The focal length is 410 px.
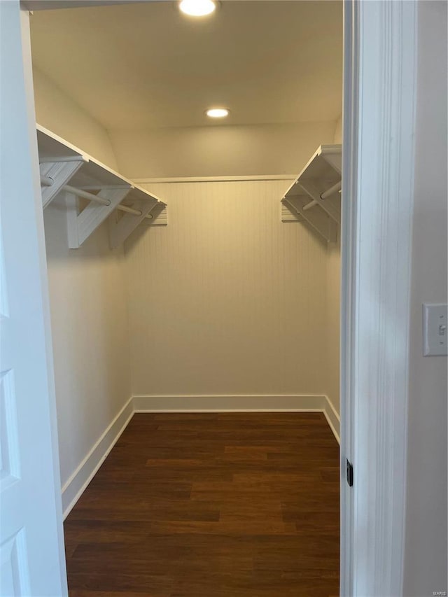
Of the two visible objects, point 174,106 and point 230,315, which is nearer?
point 174,106

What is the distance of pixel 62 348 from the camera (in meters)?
2.19

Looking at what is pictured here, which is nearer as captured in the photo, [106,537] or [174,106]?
[106,537]

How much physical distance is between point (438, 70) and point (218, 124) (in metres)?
2.39

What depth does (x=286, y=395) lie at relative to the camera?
348cm

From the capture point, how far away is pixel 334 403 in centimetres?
307

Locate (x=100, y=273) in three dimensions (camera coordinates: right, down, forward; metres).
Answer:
(-0.86, -0.17, 2.84)

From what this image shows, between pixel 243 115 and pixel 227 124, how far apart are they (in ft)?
0.79

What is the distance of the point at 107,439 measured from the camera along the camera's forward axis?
9.37 ft

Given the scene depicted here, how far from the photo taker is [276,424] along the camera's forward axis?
3229 millimetres

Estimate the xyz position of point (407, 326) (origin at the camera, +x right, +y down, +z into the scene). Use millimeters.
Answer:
(379, 58, 847)

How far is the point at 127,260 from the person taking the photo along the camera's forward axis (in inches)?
135

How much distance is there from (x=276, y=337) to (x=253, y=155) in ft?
4.84

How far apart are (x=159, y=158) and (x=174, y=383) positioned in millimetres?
1859

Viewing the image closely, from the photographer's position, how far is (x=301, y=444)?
289 cm

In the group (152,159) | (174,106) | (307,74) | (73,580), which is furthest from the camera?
(152,159)

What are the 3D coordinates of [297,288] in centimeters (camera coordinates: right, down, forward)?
(60, -9, 336)

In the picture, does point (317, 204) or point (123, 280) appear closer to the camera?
point (317, 204)

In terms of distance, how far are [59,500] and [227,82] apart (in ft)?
6.71

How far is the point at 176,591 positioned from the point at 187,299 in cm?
213

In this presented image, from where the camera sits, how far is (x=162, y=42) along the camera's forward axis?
172 centimetres

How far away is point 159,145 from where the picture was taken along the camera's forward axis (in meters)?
3.13

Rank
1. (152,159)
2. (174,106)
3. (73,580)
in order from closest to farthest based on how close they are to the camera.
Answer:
1. (73,580)
2. (174,106)
3. (152,159)
